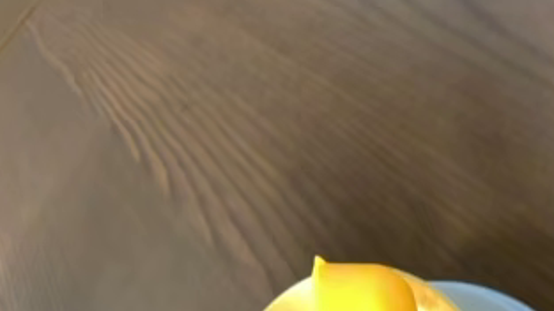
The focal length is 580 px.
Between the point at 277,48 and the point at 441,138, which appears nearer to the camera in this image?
the point at 441,138

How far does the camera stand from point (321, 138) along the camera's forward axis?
0.390 metres

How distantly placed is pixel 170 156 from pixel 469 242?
267 mm

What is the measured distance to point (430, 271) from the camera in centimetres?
29.6

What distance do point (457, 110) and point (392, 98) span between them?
4.8 cm

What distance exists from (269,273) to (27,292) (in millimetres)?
263

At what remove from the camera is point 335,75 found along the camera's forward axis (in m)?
0.412

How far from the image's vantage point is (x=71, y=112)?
0.618 metres

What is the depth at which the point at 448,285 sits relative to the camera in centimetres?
24.9

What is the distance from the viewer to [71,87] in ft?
2.118

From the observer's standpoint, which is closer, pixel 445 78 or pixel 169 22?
pixel 445 78

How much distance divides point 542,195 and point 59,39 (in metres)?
0.619

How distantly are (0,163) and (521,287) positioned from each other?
1.903ft

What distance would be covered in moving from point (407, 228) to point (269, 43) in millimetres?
220

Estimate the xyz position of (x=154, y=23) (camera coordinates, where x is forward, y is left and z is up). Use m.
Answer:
(0.605, 0.124, 0.133)

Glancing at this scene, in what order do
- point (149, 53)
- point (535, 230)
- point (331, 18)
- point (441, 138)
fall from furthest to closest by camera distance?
point (149, 53) > point (331, 18) > point (441, 138) > point (535, 230)

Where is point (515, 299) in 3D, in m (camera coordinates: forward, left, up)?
(0.263, -0.113, -0.068)

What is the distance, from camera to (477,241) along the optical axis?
28.9cm

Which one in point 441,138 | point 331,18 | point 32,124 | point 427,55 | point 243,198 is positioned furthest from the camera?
point 32,124

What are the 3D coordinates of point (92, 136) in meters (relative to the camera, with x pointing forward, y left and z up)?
(0.566, 0.177, 0.017)

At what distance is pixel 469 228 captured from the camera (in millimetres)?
295

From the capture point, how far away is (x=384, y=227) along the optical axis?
1.069 feet

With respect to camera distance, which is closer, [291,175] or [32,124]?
[291,175]
